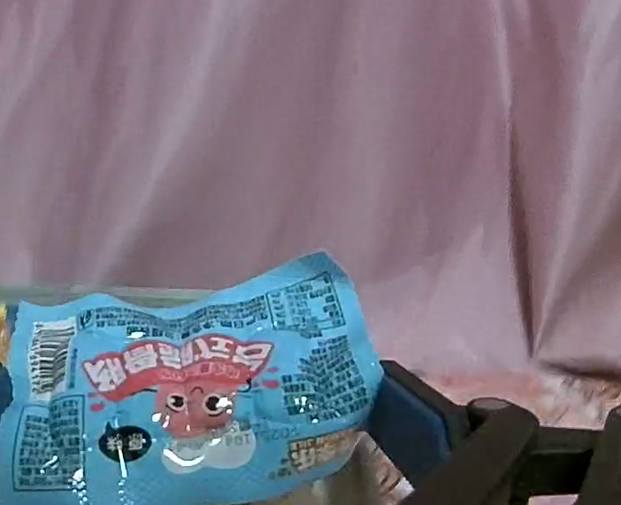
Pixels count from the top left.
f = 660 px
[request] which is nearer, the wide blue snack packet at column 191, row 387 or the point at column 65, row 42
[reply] wide blue snack packet at column 191, row 387
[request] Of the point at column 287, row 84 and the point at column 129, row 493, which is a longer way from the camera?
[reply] point at column 287, row 84
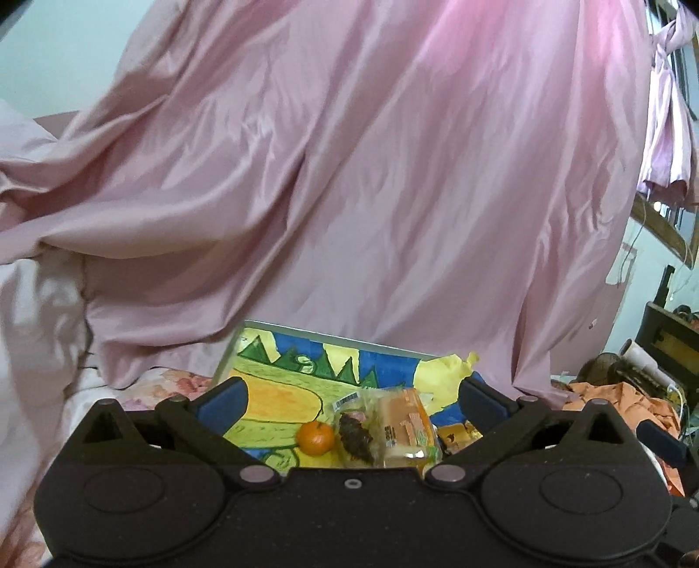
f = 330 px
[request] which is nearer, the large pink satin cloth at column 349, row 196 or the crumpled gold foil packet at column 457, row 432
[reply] crumpled gold foil packet
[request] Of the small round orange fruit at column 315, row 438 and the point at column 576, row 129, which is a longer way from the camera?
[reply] point at column 576, row 129
